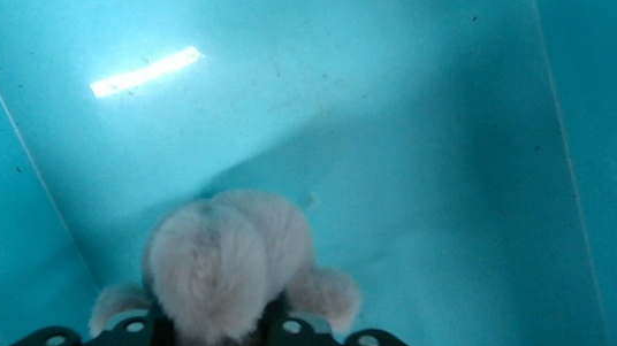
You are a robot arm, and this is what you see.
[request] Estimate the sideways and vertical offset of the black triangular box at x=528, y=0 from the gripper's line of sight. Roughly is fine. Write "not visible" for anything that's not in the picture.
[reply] not visible
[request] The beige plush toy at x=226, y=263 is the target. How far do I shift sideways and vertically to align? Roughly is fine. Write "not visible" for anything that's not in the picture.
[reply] 0 centimeters right / 3 centimeters up.
